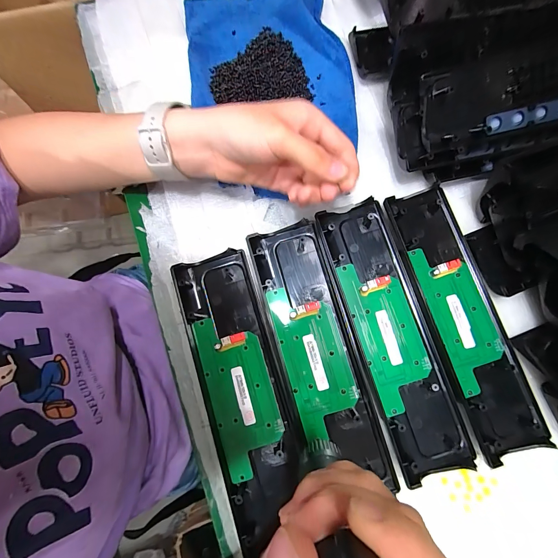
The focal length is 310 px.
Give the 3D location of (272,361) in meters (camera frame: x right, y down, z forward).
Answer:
(-0.006, 0.075, 0.278)

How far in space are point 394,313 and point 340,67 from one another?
0.266m

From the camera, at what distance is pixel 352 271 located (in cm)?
28.6

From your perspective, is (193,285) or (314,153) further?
(193,285)

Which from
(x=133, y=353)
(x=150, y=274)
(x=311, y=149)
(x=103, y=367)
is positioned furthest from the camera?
(x=133, y=353)

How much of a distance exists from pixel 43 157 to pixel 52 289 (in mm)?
117

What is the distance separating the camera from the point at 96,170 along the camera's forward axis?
0.893 ft

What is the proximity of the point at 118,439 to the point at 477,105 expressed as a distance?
0.430 meters

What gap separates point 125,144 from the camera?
249 mm

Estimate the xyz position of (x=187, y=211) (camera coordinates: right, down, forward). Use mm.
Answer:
(-92, -68, 310)

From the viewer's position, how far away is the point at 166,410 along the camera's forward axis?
0.351 metres

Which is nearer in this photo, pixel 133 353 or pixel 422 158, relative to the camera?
pixel 422 158

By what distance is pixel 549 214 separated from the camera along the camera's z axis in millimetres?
286

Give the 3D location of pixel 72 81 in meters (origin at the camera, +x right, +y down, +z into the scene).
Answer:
(-0.305, -0.291, 0.451)

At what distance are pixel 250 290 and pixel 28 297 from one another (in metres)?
0.174

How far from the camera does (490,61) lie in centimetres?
27.4

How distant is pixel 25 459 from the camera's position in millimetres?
188

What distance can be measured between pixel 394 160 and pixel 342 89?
94 mm

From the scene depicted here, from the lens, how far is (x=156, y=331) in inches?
14.37

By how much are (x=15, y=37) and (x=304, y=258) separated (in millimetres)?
476

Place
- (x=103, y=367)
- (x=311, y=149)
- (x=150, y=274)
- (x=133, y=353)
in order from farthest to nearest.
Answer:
(x=133, y=353) → (x=150, y=274) → (x=103, y=367) → (x=311, y=149)

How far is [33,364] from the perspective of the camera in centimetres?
21.5
